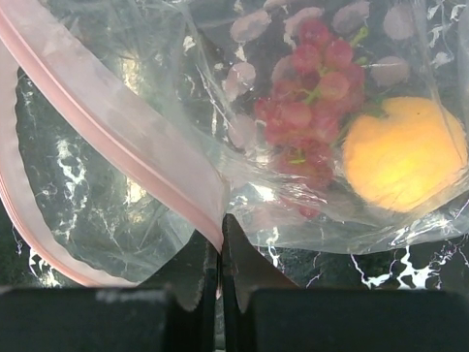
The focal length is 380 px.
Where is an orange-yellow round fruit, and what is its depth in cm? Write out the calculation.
Location: (404, 154)
Opposite edges: (352, 185), (457, 120)
Size in the image = sqrt((457 - 352)^2 + (185 - 120)^2) = 123 px
Actual size ≈ 9.6 cm
Depth = focal length * actual size / size in the image = 380 * 9.6 / 123 = 29.7 cm
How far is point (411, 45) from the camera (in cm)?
28.6
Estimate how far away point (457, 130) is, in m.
0.30
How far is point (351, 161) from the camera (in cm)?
31.5
